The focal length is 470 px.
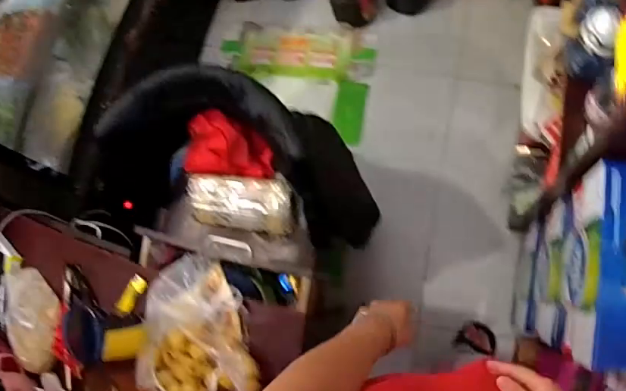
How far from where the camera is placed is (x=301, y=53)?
1578mm

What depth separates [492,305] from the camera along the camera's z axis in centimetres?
123.7

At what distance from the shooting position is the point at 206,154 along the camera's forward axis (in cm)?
100.8

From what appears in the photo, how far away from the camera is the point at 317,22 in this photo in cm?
159.6

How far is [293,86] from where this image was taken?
5.167ft

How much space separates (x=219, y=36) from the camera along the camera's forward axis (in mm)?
1760

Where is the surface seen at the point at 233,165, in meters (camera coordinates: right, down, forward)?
(-0.179, -0.062, 1.025)

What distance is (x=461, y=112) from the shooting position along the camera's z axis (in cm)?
137.1

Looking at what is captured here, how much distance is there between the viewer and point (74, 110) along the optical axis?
1304 millimetres

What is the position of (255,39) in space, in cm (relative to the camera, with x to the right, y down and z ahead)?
(-24.0, -55.5, 165.8)

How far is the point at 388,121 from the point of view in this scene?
1.460 m
